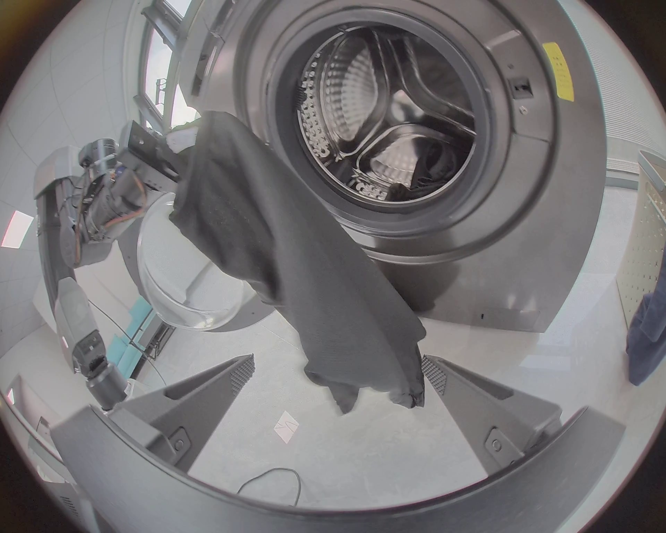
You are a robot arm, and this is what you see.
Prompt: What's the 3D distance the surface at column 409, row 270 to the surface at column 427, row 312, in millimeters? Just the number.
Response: 167

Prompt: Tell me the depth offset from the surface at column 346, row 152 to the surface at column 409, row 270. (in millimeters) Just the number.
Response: -169

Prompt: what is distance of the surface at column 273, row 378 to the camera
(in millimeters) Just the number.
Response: 583

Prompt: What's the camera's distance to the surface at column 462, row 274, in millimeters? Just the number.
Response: 279

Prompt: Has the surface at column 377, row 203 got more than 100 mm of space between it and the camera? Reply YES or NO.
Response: YES.

